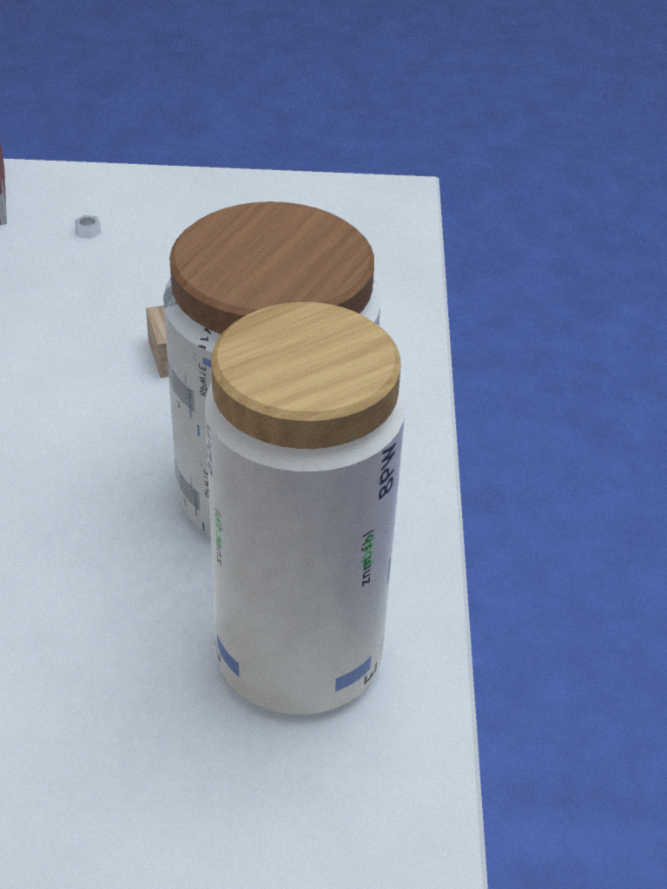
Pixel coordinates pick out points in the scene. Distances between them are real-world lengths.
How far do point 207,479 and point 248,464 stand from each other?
12.5 centimetres

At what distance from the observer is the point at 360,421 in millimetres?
380

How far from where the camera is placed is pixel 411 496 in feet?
1.839

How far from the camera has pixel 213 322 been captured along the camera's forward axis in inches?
18.03

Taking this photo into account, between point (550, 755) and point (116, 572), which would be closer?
point (116, 572)

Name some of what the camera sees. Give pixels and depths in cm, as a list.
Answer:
- nut (88,227): 70.2 cm

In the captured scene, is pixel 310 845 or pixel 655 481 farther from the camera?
pixel 655 481

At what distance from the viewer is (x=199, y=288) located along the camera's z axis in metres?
0.458

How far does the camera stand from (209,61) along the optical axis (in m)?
2.634

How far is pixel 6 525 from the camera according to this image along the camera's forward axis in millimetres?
539

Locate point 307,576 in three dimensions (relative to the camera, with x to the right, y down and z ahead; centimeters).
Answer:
(-0.9, 4.3, 41.4)

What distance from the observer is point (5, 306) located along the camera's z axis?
656mm

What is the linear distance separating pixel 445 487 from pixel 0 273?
0.912 ft

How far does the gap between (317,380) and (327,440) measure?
0.062ft

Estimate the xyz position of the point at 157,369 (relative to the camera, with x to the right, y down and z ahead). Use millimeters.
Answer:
(-86, -37, 621)

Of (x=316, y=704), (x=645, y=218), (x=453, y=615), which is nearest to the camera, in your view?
(x=316, y=704)

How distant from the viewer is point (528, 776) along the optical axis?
4.485ft

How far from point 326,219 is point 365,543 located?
14.6cm
